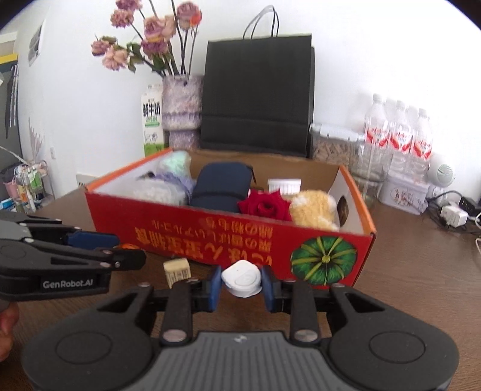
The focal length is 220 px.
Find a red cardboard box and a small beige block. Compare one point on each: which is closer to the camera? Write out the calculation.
Red cardboard box: pixel (210, 238), depth: about 20.8 cm
Small beige block: pixel (177, 269), depth: about 18.6 cm
Depths: 18.6 < 20.8
Closer to the camera: small beige block
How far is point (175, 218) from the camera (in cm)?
20.8
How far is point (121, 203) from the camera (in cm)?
22.0
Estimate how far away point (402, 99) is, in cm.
38.6
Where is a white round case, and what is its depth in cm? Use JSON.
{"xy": [241, 278], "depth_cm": 13.7}
